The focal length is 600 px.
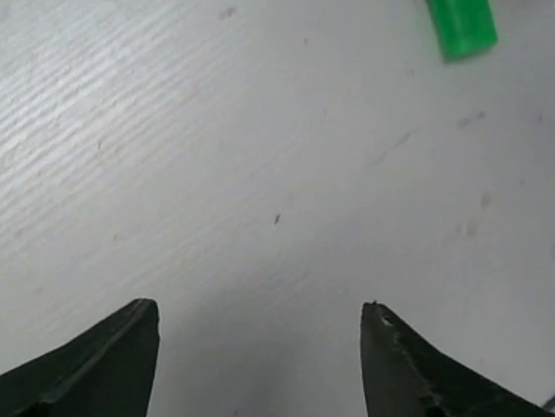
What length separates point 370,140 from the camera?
0.925 feet

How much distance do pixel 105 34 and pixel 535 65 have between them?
20.5 centimetres

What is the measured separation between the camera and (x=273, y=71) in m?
0.27

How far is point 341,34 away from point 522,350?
180mm

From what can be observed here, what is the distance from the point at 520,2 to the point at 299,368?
20.7cm

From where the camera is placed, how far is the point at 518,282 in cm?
30.0

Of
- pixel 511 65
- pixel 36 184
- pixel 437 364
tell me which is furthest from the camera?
pixel 511 65

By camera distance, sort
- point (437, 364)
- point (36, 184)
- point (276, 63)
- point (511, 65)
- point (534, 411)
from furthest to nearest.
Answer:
1. point (511, 65)
2. point (276, 63)
3. point (36, 184)
4. point (437, 364)
5. point (534, 411)

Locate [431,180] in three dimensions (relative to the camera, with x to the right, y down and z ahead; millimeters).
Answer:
(74, -13, 289)

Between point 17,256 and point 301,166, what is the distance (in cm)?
12.7

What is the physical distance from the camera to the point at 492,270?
29.7 cm

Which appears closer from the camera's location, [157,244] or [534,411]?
[534,411]

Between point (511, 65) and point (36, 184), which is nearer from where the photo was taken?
point (36, 184)

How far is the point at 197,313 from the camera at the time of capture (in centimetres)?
26.4

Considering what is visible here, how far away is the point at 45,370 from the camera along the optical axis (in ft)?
0.32

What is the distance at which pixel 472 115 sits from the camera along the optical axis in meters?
0.29

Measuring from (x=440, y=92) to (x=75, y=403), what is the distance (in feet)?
0.79

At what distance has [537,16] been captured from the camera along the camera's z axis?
30.2 cm

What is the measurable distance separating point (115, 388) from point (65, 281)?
15.0cm

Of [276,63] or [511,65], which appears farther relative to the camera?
[511,65]

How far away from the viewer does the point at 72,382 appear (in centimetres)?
9.1

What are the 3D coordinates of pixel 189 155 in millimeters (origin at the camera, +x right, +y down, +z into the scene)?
(-38, -23, 263)

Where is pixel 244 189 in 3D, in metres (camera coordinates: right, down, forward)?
(-0.015, -0.008, 0.269)
